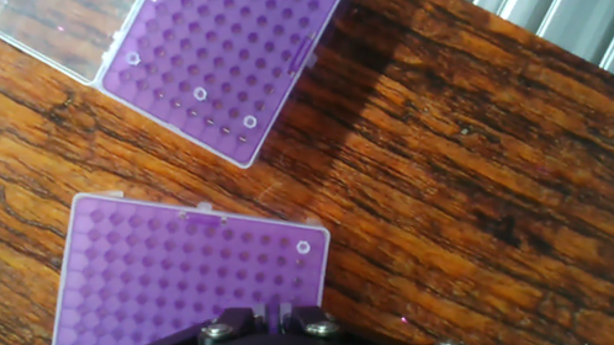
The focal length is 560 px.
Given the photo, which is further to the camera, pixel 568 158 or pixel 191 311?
pixel 568 158

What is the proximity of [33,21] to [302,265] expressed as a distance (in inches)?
7.75

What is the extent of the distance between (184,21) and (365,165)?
0.403ft

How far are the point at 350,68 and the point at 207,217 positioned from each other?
0.376 feet

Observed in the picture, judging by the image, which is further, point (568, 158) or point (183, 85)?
point (568, 158)

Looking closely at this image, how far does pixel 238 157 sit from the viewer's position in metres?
0.263

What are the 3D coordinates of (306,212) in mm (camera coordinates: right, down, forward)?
(0, 22, 308)

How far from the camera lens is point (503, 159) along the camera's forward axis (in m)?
0.311

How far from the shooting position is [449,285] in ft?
1.022

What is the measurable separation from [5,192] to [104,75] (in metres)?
0.101

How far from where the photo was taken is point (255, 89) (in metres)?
0.262

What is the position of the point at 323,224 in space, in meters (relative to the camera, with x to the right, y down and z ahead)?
(0.009, 0.029, 0.309)

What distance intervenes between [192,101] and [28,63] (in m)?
0.110

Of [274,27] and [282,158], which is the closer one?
[274,27]

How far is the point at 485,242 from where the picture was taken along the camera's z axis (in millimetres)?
312

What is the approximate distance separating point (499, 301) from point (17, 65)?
295 mm

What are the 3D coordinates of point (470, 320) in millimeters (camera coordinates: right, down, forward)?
(89, 81, 312)

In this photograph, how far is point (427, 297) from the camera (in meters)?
0.311

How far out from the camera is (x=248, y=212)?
0.307 m

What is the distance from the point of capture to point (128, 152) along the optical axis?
0.998 ft

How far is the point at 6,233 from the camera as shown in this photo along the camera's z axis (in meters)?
0.303
